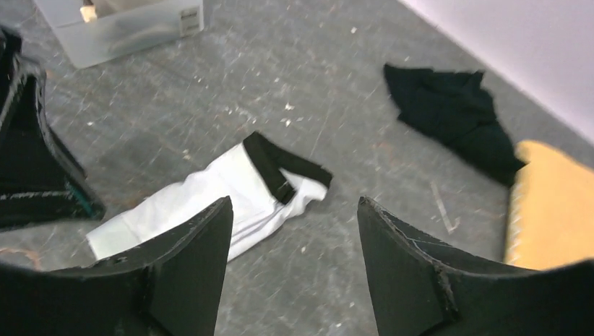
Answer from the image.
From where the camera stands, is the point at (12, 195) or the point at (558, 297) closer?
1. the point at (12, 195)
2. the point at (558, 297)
2
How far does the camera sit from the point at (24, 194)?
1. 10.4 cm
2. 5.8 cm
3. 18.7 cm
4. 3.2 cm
3
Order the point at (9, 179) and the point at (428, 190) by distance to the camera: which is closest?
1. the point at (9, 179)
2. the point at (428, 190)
1
